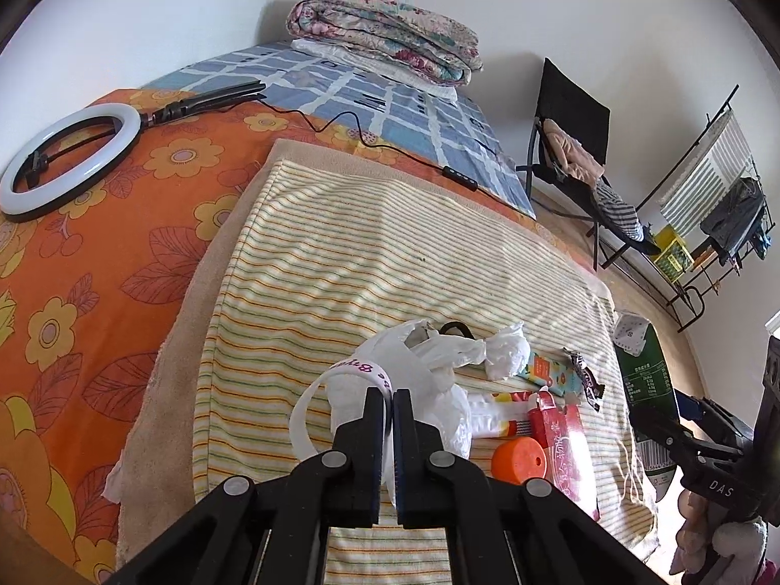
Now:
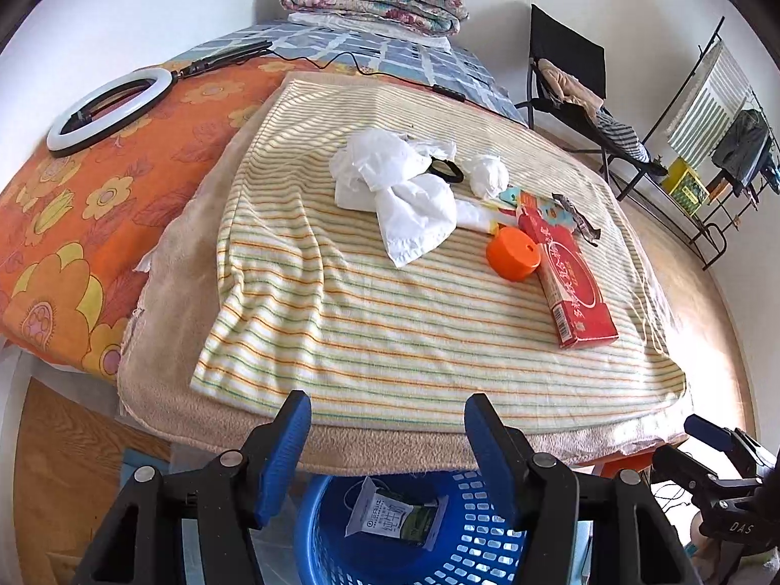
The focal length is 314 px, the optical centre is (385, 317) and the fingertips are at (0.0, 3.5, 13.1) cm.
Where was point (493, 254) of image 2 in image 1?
[499, 469]
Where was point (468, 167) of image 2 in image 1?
[482, 335]
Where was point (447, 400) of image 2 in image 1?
out of view
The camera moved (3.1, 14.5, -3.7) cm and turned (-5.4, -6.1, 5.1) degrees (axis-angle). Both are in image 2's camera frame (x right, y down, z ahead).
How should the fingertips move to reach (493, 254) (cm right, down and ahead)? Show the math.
In image 1: (499, 469)
Lens distortion: too large to triangulate
Depth ≈ 24.6 cm
Right of the camera ≈ 9.0 cm
Down from the camera ≈ -5.2 cm
From the fingertips = (right, down, depth) - fingertips = (9.0, -5.2, 24.6) - (0.0, 3.5, 13.1) = (9.0, -8.7, 11.5) cm
Between the fingers? no
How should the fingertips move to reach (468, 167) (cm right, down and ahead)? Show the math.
In image 1: (482, 335)
Lens distortion: too large to triangulate
Depth ≈ 27.4 cm
Right of the camera ≈ 8.1 cm
Down from the camera ≈ -14.8 cm
From the fingertips = (right, down, depth) - fingertips = (8.1, -14.8, 27.4) - (0.0, 3.5, 13.1) = (8.1, -18.3, 14.3) cm
Between the fingers? no
